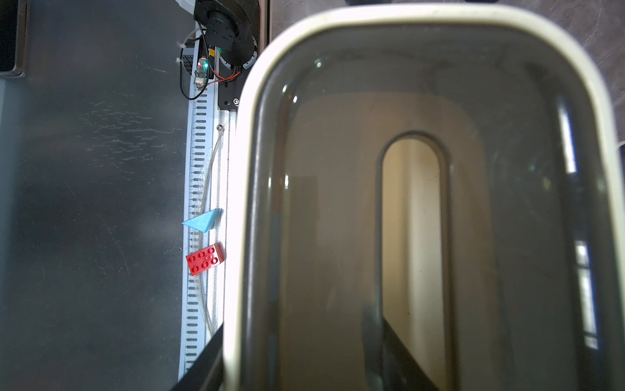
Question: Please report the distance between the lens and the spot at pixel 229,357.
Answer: About 0.062 m.

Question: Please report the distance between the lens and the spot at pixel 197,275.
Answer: It's roughly 0.374 m from the lens.

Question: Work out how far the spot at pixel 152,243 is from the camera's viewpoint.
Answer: It's 0.374 m away.

